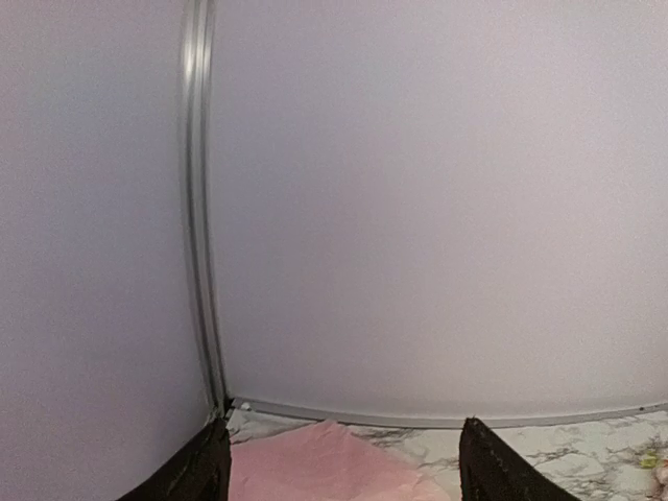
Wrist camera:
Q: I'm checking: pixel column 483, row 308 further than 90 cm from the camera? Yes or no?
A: no
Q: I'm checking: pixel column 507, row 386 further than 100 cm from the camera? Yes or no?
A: no
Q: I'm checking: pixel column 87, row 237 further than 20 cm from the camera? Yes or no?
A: yes
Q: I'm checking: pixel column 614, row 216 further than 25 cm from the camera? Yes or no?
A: yes
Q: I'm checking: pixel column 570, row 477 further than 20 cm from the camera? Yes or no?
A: yes
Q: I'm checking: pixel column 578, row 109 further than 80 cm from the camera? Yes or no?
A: no
